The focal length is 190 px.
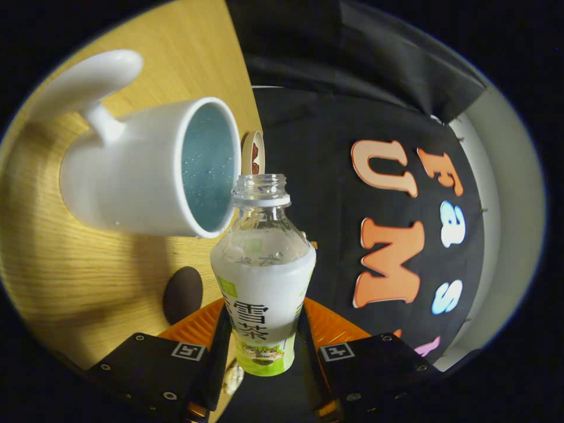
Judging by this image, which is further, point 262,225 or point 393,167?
point 393,167

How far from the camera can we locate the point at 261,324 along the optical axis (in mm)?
93

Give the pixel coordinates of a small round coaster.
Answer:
(252,153)

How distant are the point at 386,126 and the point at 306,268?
961 millimetres

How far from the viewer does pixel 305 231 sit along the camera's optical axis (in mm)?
594

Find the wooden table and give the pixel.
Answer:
(61,264)

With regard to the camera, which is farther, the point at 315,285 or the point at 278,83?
the point at 278,83

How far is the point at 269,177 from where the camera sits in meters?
0.089

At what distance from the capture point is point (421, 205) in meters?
0.616

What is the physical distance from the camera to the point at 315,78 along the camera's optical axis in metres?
0.721

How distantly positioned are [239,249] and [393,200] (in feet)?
2.245

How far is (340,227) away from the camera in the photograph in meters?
0.593

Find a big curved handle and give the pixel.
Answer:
(85, 82)

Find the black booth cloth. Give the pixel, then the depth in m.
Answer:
(355, 147), 0.691 m

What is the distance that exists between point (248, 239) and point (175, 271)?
105 mm

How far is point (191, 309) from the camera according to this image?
0.160 meters

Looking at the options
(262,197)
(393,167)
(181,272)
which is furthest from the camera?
(393,167)

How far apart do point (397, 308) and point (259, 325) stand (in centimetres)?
67.0

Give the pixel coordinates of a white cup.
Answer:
[144, 170]

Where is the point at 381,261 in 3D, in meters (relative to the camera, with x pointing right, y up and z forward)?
(0.330, -0.183, 0.553)

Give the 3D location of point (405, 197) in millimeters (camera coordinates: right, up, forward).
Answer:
(472, 67, 623)

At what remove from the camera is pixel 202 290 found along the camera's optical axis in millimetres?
191

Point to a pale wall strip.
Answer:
[502, 194]
